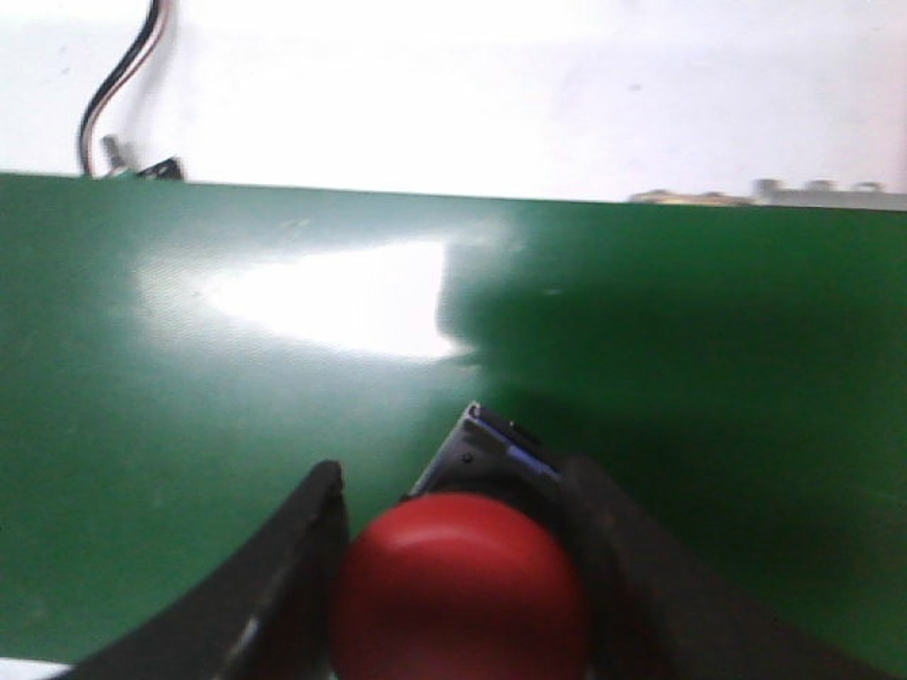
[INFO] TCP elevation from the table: 9 centimeters
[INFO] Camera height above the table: 20 centimeters
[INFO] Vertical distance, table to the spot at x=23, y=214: 0 centimeters
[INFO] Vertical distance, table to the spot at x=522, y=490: 9 centimeters
